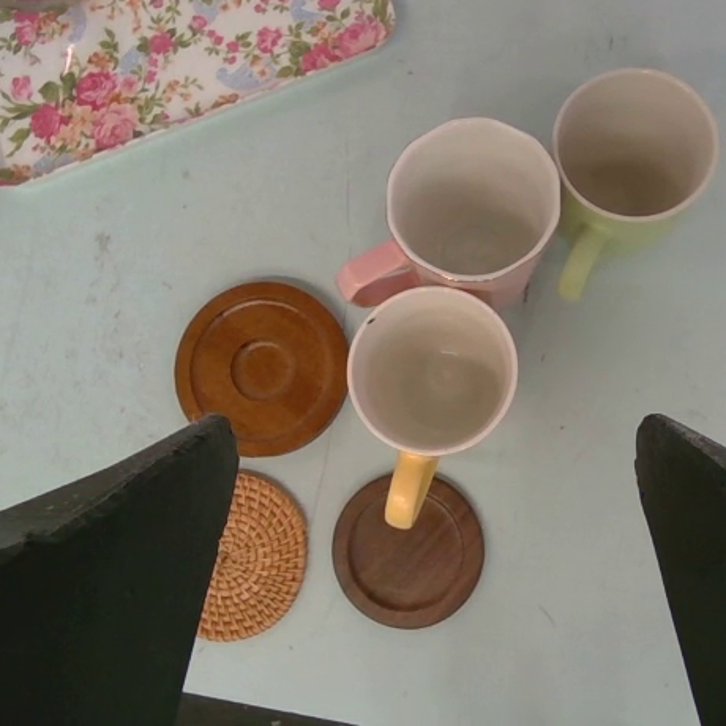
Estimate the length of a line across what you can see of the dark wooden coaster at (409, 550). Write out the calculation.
Physical size ≈ 8.9 cm
Edge pixels: (332, 552), (483, 552)
Size in pixels = 483 - 332 = 151 px
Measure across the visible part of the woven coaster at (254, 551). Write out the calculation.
Physical size ≈ 9.3 cm
Edge pixels: (242, 639), (280, 484)
Size in pixels = sqrt((280 - 242)^2 + (639 - 484)^2) = 160 px
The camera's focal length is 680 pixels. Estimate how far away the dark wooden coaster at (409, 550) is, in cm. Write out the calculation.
Depth = focal length * physical size / size in pixels = 680 * 8.9 / 151 = 40.1 cm
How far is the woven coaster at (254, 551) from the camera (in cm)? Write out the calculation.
Depth = focal length * physical size / size in pixels = 680 * 9.3 / 160 = 39.5 cm
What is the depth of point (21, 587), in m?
0.074
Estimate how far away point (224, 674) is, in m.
0.401
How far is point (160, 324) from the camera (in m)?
0.439
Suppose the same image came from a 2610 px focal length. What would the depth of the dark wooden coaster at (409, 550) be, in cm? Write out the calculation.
Depth = focal length * physical size / size in pixels = 2610 * 8.9 / 151 = 153.8 cm
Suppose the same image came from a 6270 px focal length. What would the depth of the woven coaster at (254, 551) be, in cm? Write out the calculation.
Depth = focal length * physical size / size in pixels = 6270 * 9.3 / 160 = 364.4 cm
